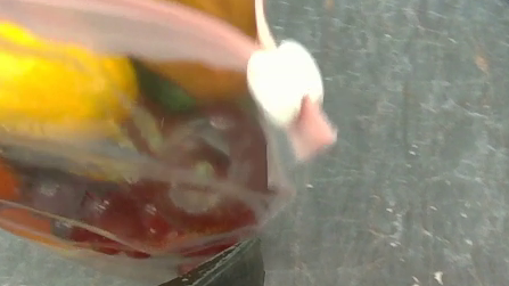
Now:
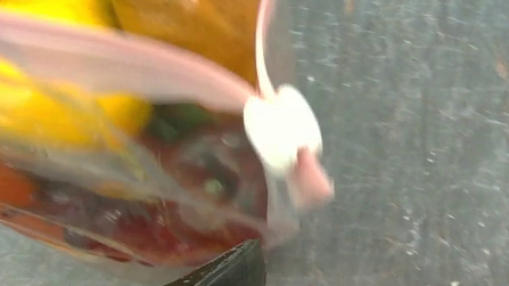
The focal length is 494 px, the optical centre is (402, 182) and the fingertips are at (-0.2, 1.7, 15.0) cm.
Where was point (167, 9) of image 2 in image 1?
out of view
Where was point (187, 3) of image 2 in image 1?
out of view
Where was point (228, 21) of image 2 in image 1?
[213, 3]
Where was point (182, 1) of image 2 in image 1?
out of view
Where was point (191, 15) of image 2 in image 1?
out of view
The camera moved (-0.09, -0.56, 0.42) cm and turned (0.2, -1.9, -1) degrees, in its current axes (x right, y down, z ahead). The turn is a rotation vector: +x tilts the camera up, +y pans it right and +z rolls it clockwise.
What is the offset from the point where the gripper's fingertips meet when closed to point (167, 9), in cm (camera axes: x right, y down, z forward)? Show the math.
Match in image 1: out of view, so can't triangulate
Estimated depth ≈ 17.3 cm
Right of the camera = (x - centre x) · depth / focal length = (167 - 402) · 17.3 / 494 = -8.2 cm
Down from the camera = (y - centre y) · depth / focal length = (9 - 182) · 17.3 / 494 = -6.1 cm
From the fingertips = (right, down, depth) - fingertips = (-8.2, -6.1, 17.3) - (-0.2, 1.7, 15.0) = (-8.0, -7.8, 2.3) cm
Between the fingers? no
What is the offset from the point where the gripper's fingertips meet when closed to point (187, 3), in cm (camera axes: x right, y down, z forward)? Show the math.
Match in image 1: out of view, so can't triangulate
Estimated depth ≈ 17.3 cm
Right of the camera = (x - centre x) · depth / focal length = (187 - 402) · 17.3 / 494 = -7.5 cm
Down from the camera = (y - centre y) · depth / focal length = (3 - 182) · 17.3 / 494 = -6.3 cm
From the fingertips = (right, down, depth) - fingertips = (-7.5, -6.3, 17.3) - (-0.2, 1.7, 15.0) = (-7.3, -8.0, 2.3) cm
Between the fingers? no
